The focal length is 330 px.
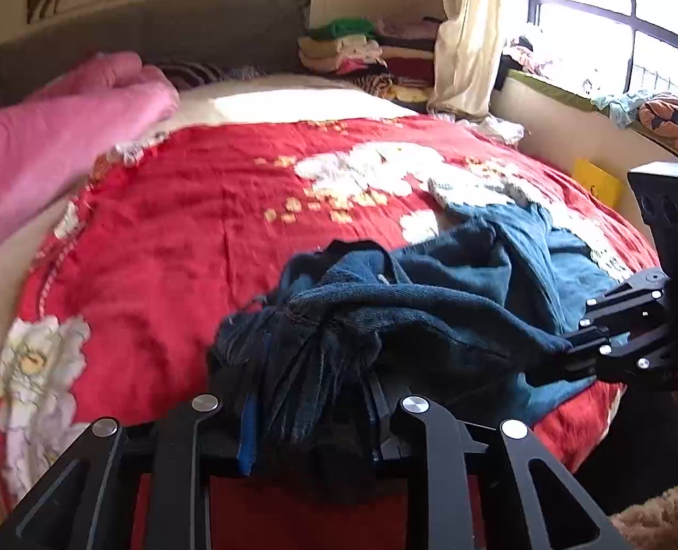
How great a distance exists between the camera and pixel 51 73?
1.122m

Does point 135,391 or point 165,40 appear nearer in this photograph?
point 135,391

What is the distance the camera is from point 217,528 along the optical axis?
12.7cm

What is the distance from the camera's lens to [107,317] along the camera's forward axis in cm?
21.5

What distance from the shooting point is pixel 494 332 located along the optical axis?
143 millimetres

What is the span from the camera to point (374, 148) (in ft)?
1.806

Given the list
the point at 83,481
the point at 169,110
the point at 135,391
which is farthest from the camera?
the point at 169,110

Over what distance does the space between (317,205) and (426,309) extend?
0.273 metres

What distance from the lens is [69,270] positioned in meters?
0.251

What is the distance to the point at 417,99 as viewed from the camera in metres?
1.719

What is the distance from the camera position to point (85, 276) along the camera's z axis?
0.828ft

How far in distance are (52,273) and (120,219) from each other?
10.1 centimetres

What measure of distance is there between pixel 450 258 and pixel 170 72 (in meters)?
1.709

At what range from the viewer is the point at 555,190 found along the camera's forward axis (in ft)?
1.672

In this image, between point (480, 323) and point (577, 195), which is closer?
point (480, 323)

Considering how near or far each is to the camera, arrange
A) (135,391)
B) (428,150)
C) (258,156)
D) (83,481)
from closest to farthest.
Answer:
(83,481) < (135,391) < (258,156) < (428,150)

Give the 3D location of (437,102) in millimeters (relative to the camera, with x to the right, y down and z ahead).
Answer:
(592, -980, 1682)

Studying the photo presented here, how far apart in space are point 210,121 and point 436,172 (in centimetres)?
59.5

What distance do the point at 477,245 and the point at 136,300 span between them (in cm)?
28.8

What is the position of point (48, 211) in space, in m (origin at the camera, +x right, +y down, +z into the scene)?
(-0.456, -0.097, 0.371)

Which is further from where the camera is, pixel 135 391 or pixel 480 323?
pixel 135 391

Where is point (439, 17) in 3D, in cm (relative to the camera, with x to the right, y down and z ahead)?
(78.5, -182.3, 178.4)

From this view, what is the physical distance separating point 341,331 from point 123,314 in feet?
0.668
